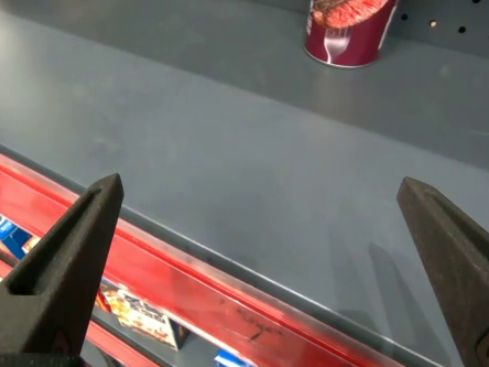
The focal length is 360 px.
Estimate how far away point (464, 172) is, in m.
0.242
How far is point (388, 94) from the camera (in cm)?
29.6
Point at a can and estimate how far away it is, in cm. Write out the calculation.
Pixel: (347, 22)
Edges: (307, 34), (386, 34)
Span in the image = 386 − 307 = 79 px
Real span ≈ 7.2 cm
Distance from the camera = focal length × real span / span in the image = 360 × 7.2 / 79 = 32.8 cm
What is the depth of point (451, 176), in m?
0.240
